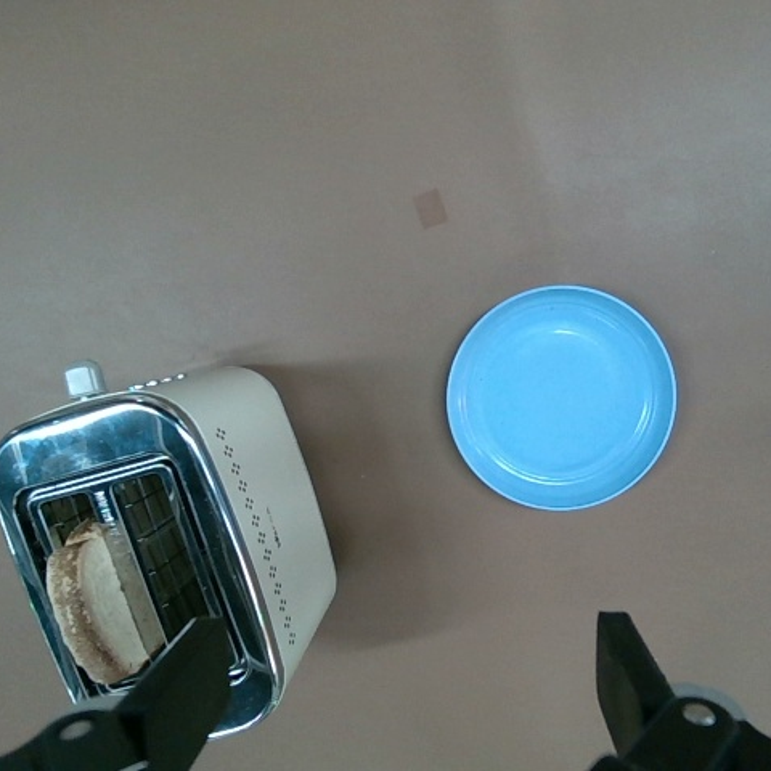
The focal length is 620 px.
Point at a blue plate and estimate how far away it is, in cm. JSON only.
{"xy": [564, 381], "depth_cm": 55.7}
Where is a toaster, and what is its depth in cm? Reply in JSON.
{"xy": [185, 461], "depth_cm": 40.0}
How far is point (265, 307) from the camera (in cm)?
56.7
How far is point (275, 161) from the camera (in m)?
0.548
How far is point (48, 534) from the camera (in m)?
0.413
